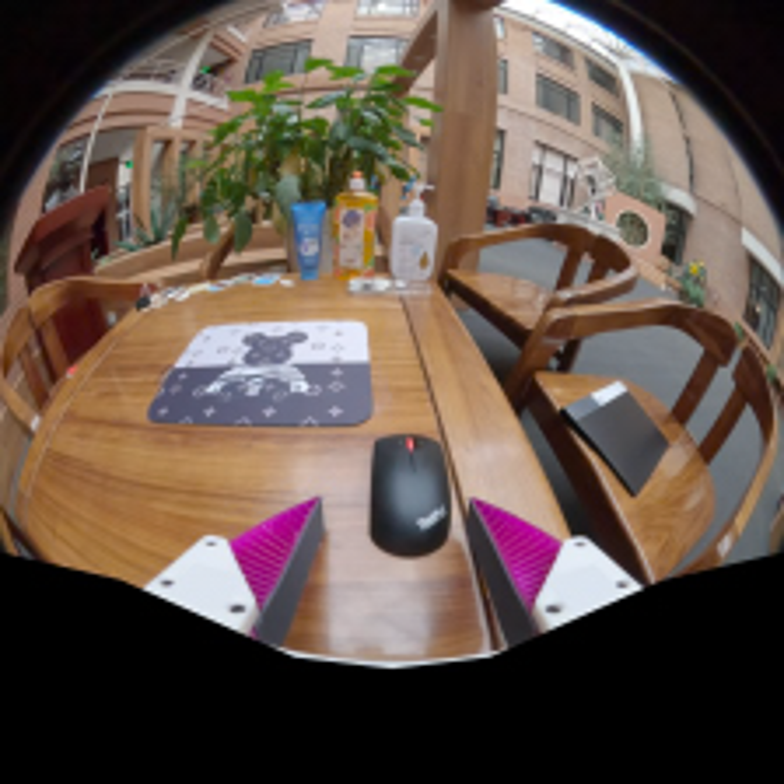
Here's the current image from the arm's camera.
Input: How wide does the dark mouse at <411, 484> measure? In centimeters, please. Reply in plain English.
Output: 5.2 centimetres
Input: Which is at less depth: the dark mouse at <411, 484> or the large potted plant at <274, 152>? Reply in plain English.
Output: The dark mouse is the nearer one.
